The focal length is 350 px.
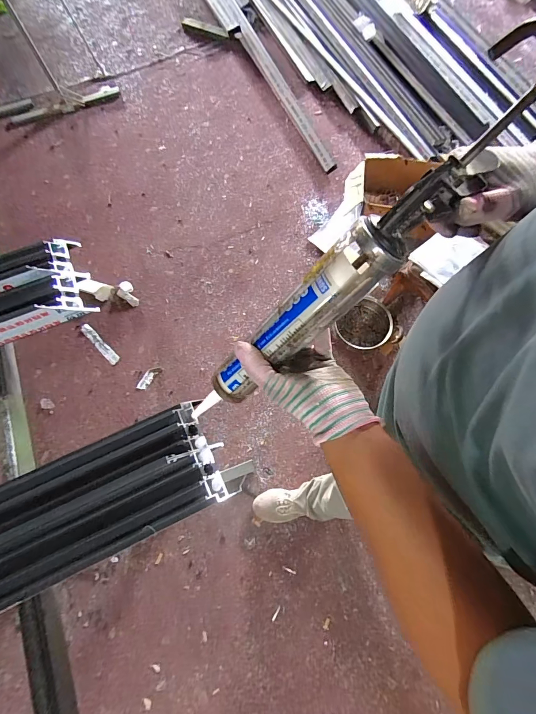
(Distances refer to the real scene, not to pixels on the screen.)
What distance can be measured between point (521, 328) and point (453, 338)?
0.067m

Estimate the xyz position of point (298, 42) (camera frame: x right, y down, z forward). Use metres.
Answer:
(0.170, -1.747, 1.944)

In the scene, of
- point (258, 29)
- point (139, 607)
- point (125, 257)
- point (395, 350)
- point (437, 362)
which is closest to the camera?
point (437, 362)

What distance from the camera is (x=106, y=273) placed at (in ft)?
5.203

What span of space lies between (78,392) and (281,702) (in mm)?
1254

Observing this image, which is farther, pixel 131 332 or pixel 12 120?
pixel 12 120

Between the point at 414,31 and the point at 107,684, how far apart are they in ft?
10.876

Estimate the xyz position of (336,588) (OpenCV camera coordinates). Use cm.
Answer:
(23.3, 78.8, 120.4)

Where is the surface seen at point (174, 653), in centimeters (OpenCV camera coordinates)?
(-29.5, 93.5, 113.5)

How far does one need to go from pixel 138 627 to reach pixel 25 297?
1.139 metres

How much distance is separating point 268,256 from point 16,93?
5.747 ft

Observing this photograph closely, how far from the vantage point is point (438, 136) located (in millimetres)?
1762

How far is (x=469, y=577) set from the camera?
0.926 ft

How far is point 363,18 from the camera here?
6.675 ft

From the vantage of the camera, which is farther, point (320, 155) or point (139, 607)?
point (320, 155)

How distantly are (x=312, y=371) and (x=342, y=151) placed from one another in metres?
1.809

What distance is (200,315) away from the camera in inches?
59.69

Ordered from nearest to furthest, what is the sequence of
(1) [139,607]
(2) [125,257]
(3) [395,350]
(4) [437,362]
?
(4) [437,362] < (1) [139,607] < (3) [395,350] < (2) [125,257]

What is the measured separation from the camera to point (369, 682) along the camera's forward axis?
111.6 cm

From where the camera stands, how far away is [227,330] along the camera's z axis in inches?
58.69

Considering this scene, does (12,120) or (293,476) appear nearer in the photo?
(293,476)

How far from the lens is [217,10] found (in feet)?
6.793

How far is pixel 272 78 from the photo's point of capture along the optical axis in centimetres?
193.1
